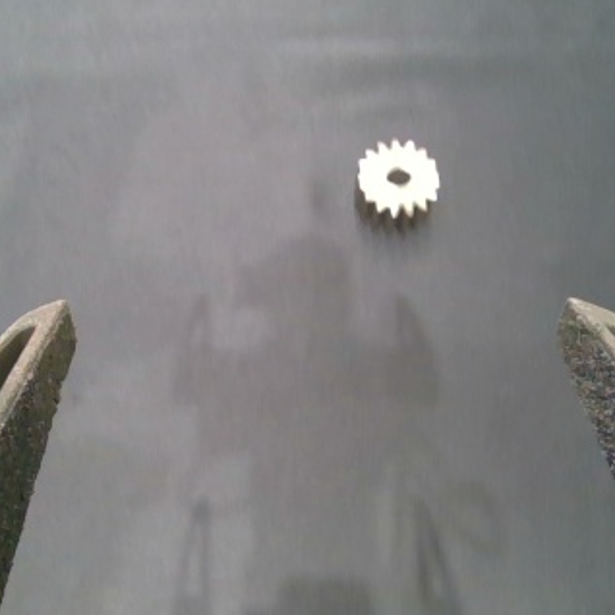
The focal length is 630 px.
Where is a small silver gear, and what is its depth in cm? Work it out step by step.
Position in the image: (397, 171)
Endpoints: (358, 179), (438, 179)
Apparent size = 438 − 358 = 80 px
Actual size ≈ 4.1 cm
Distance from the camera = focal length × actual size / apparent size = 630 × 4.1 / 80 = 32.3 cm
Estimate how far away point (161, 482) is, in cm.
30.9
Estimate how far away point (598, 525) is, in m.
0.295
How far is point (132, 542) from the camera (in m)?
0.301
